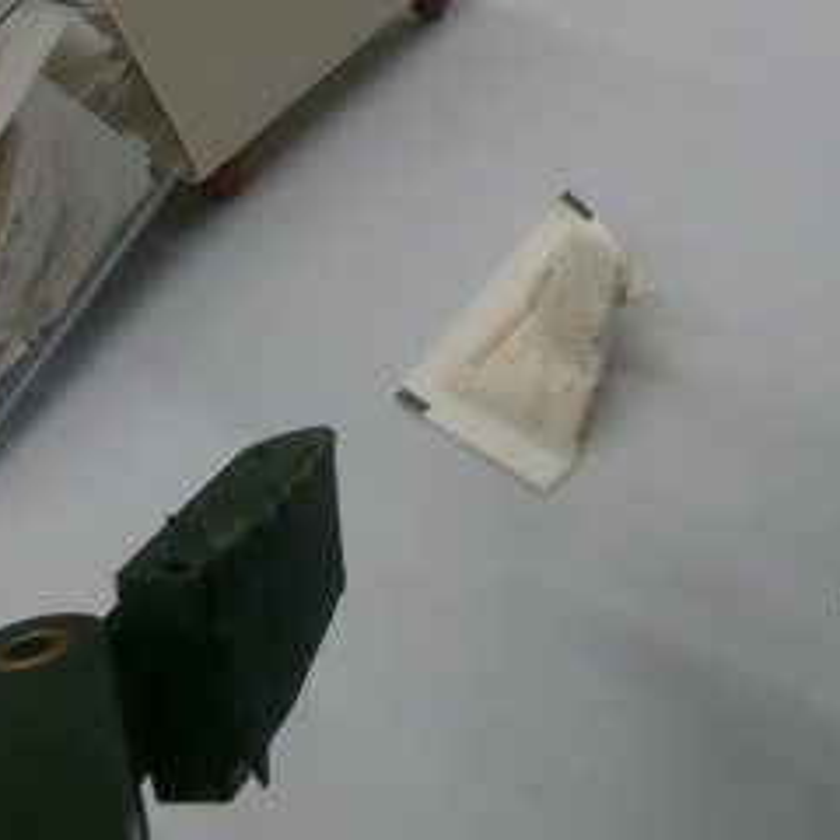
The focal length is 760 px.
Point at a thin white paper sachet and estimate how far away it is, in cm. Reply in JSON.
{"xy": [505, 379], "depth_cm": 17.9}
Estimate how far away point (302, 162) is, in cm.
25.6
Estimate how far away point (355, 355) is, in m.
0.199
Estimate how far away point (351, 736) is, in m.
0.140
